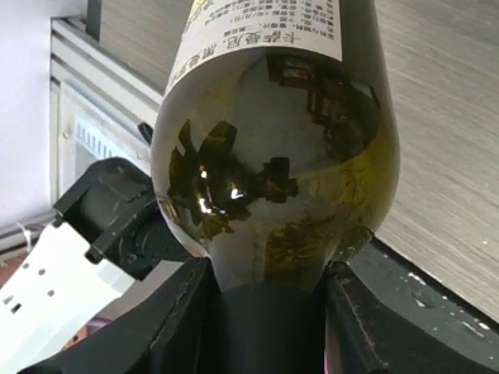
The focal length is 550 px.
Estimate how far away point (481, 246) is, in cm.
36.1
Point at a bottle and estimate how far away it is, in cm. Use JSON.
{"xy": [275, 155], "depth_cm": 13.5}
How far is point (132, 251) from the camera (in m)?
0.398
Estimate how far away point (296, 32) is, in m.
0.151
